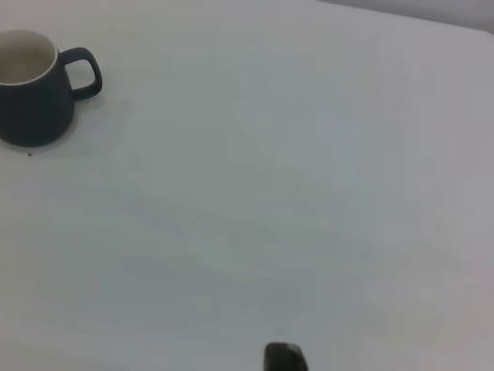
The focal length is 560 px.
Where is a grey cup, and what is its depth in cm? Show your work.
Position in the image: (20, 103)
Endpoints: (13, 144), (48, 38)
Apparent span = sqrt((48 - 13)^2 + (144 - 38)^2) = 112 px
True span: about 11.2 cm
Distance = focal length * true span / apparent span = 560 * 11.2 / 112 = 56.0 cm
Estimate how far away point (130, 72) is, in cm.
65.3
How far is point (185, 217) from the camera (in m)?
0.555
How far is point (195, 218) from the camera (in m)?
0.554
